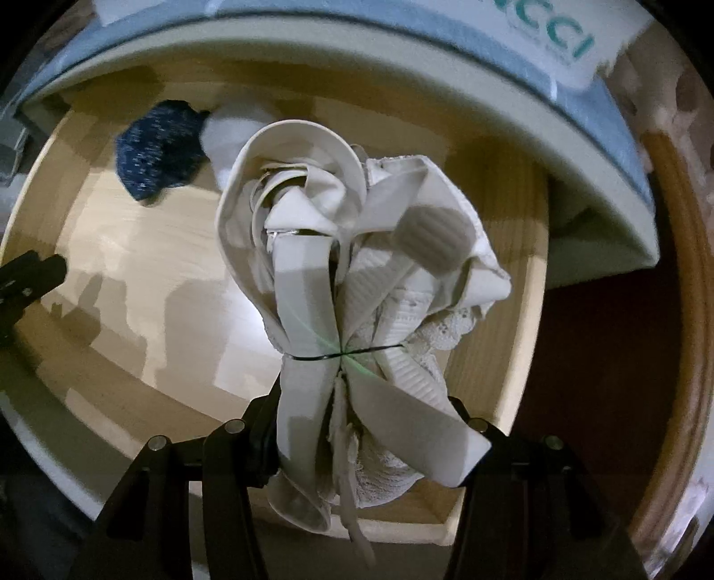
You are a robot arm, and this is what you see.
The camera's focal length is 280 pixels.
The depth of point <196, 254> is 6.9 inches.
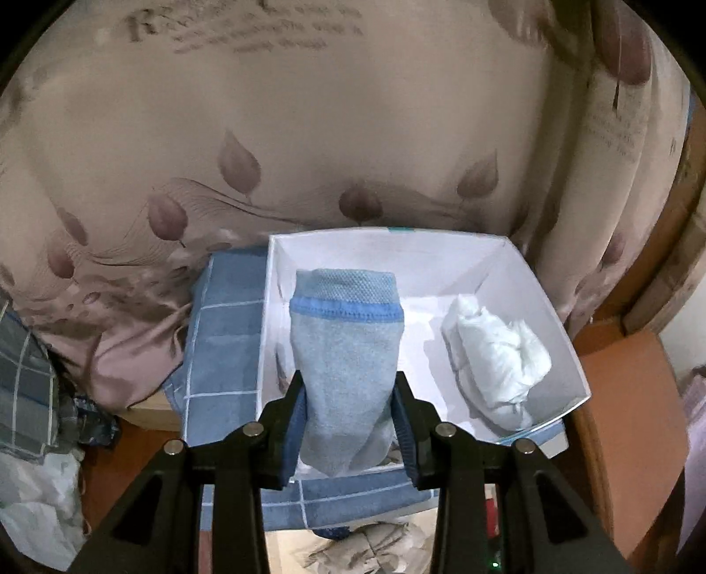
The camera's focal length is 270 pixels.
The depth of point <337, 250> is 11.9 inches.
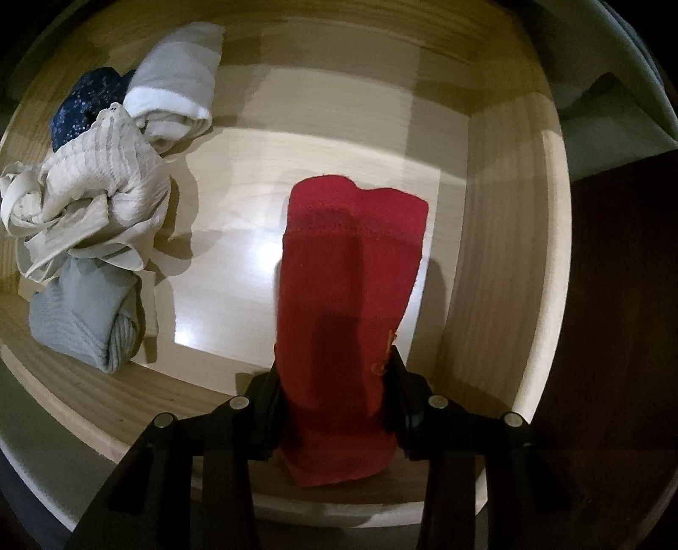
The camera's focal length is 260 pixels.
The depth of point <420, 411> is 3.0 inches.
